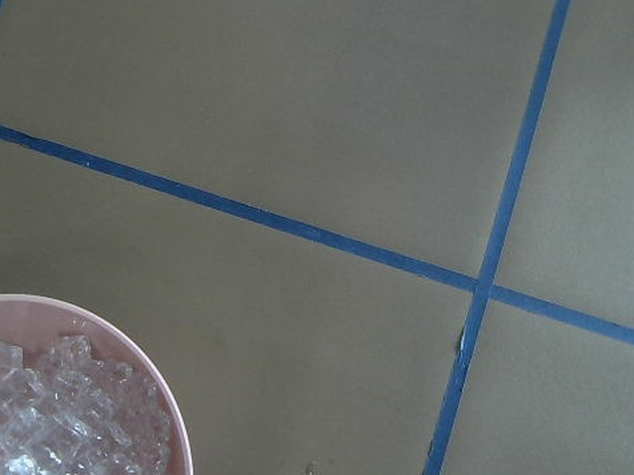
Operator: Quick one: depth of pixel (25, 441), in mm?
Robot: I'd estimate 353 millimetres.
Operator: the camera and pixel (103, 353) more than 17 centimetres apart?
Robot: Yes
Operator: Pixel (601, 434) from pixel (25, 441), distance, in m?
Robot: It's about 0.359 metres.
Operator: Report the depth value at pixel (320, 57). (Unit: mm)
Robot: It's 451 millimetres away.
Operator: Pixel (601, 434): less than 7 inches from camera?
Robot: No
